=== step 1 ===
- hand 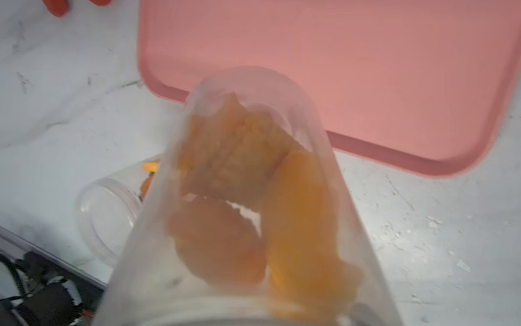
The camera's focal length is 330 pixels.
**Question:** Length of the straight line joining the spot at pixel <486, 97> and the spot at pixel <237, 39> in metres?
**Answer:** 0.193

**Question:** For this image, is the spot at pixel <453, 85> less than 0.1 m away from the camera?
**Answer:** no

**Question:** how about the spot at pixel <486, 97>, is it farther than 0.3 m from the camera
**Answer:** no

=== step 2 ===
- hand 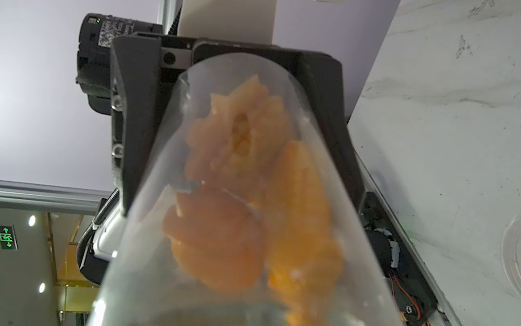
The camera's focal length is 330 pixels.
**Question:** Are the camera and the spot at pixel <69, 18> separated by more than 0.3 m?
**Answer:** yes

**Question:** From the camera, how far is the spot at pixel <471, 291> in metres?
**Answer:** 0.402

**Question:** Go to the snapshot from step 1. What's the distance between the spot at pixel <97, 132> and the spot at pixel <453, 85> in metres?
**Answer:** 0.370

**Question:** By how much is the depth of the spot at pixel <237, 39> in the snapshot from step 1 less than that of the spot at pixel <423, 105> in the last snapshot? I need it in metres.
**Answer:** 0.214

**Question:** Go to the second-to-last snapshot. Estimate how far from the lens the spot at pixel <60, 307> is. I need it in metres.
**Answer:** 0.454

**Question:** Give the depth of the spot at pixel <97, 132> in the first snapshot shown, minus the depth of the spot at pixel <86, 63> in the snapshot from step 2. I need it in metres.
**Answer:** 0.176

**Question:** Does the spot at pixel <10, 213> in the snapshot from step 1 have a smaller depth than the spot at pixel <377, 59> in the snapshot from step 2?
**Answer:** yes

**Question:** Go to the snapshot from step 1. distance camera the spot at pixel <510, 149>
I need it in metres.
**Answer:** 0.239

